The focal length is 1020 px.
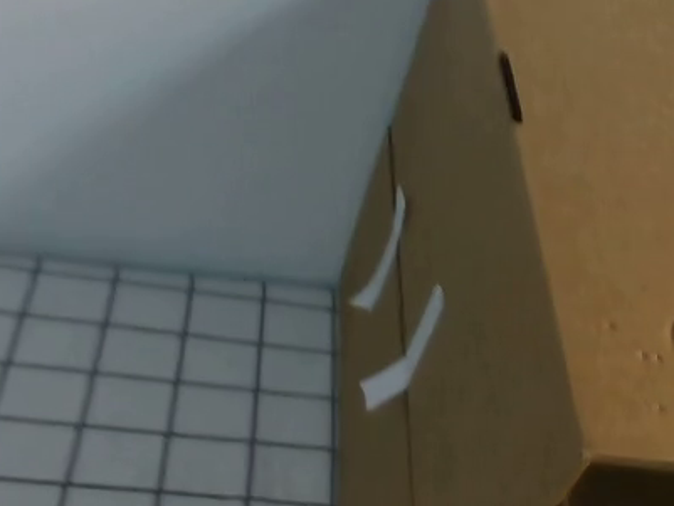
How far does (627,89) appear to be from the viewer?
1.260 feet

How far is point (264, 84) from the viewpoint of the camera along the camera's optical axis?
1.831 ft

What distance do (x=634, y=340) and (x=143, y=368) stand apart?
384 mm

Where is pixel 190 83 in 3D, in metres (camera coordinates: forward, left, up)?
(0.558, 0.078, 0.091)

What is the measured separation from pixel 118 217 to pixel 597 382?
0.415 m

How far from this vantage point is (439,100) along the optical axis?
464mm

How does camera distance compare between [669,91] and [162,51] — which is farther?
[162,51]

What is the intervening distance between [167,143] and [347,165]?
10.3 cm

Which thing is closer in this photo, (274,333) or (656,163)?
(656,163)

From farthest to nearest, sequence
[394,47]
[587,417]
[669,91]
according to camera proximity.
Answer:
1. [394,47]
2. [669,91]
3. [587,417]

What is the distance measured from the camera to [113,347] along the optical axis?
615 millimetres

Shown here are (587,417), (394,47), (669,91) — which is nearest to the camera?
(587,417)

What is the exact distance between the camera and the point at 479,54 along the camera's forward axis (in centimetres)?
40.8

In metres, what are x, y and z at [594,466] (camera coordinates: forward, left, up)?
(0.251, -0.064, -0.054)

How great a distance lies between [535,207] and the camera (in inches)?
12.51

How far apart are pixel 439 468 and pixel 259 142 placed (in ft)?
0.877

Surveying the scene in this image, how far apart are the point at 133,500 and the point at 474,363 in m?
0.260

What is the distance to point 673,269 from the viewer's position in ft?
1.008

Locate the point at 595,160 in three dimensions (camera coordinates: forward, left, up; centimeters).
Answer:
(34.3, -8.8, 3.1)

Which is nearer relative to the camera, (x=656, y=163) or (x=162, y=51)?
(x=656, y=163)

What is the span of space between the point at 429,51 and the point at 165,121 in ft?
0.529

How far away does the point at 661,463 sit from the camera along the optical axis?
25.1 centimetres

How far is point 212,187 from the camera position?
610mm
